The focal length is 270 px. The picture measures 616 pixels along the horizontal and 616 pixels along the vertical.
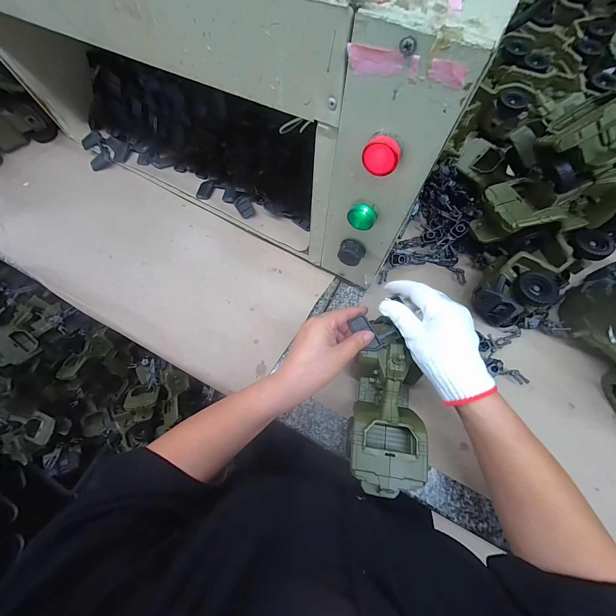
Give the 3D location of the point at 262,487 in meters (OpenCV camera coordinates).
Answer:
(-0.044, 0.174, 0.265)

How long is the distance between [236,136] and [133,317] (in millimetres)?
359

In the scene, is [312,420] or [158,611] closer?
[158,611]

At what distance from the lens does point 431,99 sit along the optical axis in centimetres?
17.5

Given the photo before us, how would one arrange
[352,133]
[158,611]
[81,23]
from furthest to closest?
[81,23] → [352,133] → [158,611]

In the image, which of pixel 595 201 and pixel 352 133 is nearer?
pixel 352 133

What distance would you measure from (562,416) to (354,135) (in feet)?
1.374

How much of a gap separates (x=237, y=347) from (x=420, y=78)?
344 mm

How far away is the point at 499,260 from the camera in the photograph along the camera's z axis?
1.227 feet

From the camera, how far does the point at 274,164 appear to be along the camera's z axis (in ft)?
1.514

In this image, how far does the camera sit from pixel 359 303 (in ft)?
1.367

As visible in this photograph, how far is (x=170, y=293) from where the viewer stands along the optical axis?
0.430 m

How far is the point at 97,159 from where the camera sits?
0.517m

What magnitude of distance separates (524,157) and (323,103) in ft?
1.113

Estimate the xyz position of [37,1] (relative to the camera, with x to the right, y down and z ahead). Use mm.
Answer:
(-282, -319, 285)

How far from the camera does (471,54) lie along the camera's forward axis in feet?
0.489

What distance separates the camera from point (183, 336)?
402 mm

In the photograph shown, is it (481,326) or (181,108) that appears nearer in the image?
(481,326)

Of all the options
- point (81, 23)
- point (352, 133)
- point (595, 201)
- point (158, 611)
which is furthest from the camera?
point (595, 201)

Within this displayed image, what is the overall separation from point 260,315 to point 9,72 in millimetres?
564

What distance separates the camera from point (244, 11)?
185 mm

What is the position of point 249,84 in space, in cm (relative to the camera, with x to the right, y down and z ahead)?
(-4.9, -18.8, 22.9)

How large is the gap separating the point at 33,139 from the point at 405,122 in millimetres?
742
